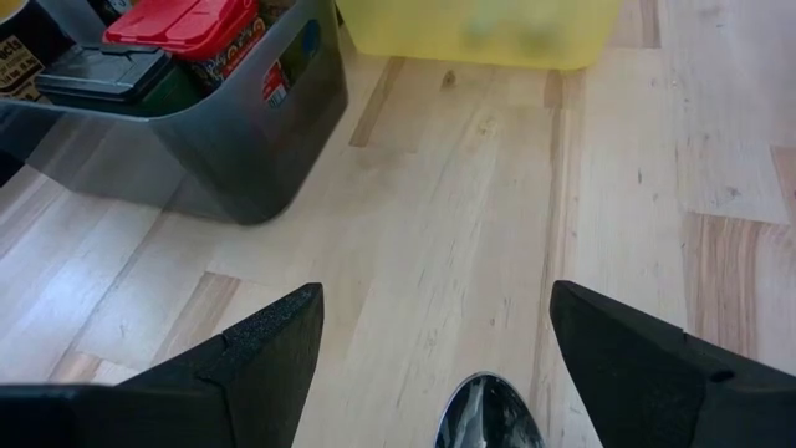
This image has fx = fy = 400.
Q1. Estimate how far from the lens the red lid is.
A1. 17.4 centimetres

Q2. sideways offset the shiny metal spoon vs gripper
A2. right 1.8 centimetres

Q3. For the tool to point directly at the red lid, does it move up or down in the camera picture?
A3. up

